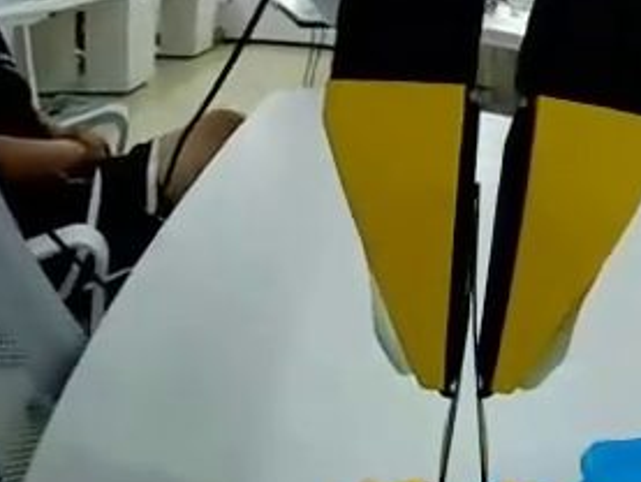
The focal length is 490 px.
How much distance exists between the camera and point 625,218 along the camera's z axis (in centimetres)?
5.8

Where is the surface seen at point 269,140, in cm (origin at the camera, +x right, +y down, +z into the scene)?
(-6.2, -11.4, 55.5)

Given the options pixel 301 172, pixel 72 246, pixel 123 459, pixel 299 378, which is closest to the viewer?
pixel 123 459

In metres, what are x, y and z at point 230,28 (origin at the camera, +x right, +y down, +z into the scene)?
(-0.981, -2.006, 4.403)

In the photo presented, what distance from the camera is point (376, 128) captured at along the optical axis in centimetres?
6.7

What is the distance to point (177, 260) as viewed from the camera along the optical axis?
353 millimetres

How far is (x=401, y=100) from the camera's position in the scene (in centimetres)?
6.6

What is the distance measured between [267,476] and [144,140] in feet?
8.372

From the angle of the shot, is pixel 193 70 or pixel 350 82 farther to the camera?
pixel 193 70

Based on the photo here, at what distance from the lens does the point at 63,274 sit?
2.037ft

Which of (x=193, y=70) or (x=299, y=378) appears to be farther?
(x=193, y=70)

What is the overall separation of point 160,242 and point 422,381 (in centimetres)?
33.3

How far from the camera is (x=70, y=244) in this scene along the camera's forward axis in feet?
1.995

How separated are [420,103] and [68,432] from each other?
24.9 cm

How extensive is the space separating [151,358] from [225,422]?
0.216 feet

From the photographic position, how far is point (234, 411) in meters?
0.245

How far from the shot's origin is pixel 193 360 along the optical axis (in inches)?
10.74

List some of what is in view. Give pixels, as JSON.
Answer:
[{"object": "tweezers", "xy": [484, 455]}]
